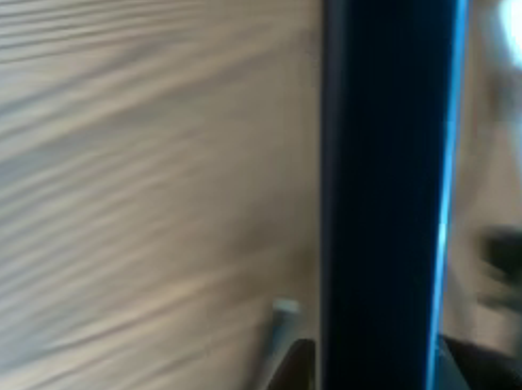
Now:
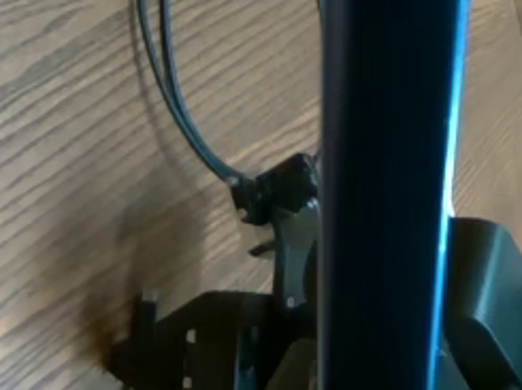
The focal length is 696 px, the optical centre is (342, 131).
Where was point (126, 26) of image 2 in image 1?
[312, 44]
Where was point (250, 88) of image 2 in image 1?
hidden
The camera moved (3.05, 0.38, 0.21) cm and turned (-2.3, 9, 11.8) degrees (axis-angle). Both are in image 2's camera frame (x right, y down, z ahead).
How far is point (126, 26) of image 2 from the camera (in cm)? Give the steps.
Match in image 1: (312, 44)
Lens distortion: small
Corrected for the turn = (312, 44) rotated by (2.3, -9, -11.8) degrees = (180, 33)
Disparity in x = 180 − 126 = 54 px
Pixels from centre = 180 − 342 = -162 px
Depth = (focal length × move right − pixels from centre × move ahead) ÷ disparity = (696 × 3.05 − (-162) × 0.21) ÷ 54 = (2122.8 − (-34.02)) ÷ 54 = 2156.82 ÷ 54 = 39.9 cm
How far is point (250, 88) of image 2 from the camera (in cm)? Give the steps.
Match in image 1: hidden, so can't triangulate
Depth ≈ 47.5 cm
